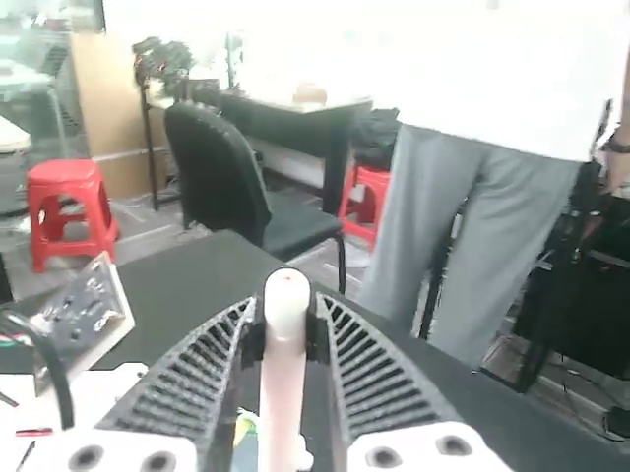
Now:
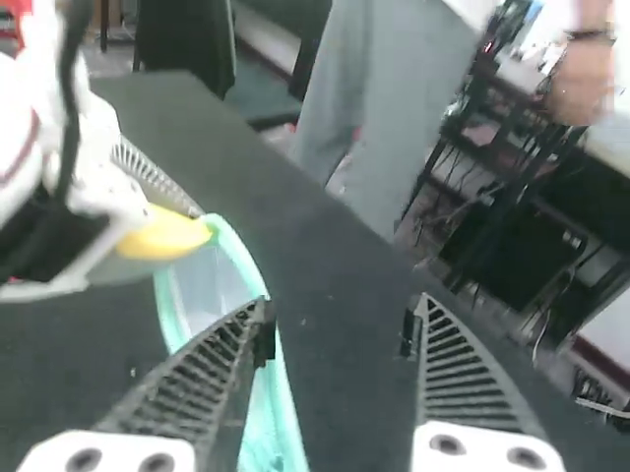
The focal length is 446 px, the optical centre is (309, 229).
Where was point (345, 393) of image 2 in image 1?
out of view
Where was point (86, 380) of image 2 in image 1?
out of view
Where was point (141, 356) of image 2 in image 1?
out of view
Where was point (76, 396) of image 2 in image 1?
out of view
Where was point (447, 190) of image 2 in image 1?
hidden
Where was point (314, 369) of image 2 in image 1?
out of view
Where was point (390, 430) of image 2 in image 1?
out of view
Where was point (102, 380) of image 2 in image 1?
out of view
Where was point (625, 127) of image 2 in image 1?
out of view
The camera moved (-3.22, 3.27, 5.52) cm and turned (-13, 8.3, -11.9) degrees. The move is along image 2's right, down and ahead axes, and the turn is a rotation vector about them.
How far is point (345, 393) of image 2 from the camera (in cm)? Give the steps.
Match in image 1: out of view, so can't triangulate
Depth: about 39.4 cm
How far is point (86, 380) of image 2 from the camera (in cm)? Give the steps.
Match in image 1: out of view, so can't triangulate
Depth: about 33.1 cm
